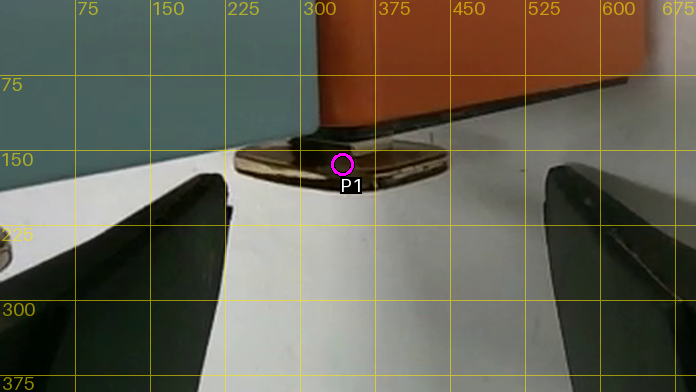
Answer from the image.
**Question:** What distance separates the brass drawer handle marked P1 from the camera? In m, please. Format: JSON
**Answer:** {"estimate_m": 0.112}

